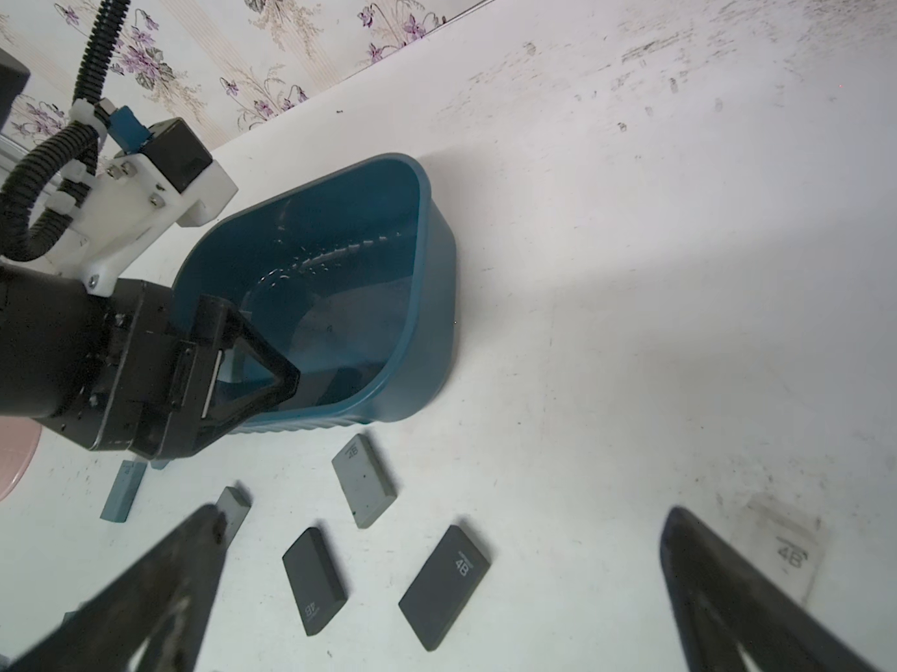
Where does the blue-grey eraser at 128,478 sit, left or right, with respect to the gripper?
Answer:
left
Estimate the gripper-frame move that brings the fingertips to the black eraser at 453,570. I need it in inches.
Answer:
0.3 in right / 5.0 in down / 2.8 in forward
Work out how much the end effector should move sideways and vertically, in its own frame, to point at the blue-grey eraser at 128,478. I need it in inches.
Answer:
10.5 in left / 8.7 in down
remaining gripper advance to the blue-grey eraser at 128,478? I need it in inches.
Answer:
7.9 in
